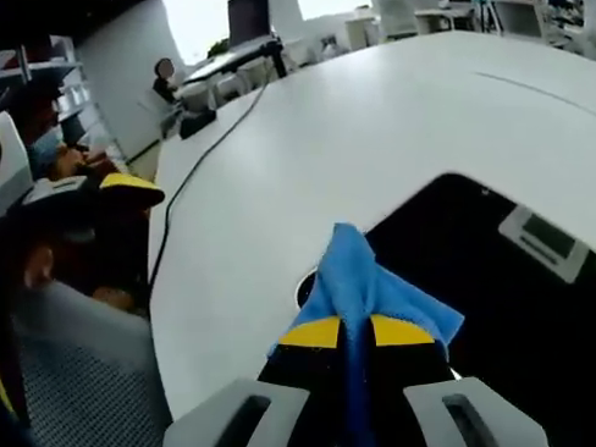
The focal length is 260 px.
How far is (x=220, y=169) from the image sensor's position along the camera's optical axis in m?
0.332

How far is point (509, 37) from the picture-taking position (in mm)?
1002

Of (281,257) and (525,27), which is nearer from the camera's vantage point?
(281,257)

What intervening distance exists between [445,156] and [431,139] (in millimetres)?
34

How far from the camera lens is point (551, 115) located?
18.4 cm

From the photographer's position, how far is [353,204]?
20.0cm

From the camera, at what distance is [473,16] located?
213.7cm

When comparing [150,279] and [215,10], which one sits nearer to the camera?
[150,279]

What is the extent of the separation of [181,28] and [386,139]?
4.744 metres

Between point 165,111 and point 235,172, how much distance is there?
251.6 centimetres

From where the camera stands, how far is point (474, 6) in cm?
198.0

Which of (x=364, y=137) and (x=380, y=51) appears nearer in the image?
(x=364, y=137)

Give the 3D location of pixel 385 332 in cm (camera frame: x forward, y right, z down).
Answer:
(8.7, 3.1, 4.2)

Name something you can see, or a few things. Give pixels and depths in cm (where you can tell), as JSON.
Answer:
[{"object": "mirror", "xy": [524, 320]}, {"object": "white tabletop", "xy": [338, 123], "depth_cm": 30.9}, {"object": "blue cleaning cloth", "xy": [363, 293], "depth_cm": 11.5}]

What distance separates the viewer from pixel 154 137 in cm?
396.9

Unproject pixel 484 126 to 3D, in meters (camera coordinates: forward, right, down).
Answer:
(0.213, 0.200, -0.105)

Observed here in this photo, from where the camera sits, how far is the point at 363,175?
22.2 cm

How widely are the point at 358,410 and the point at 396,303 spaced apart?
53mm
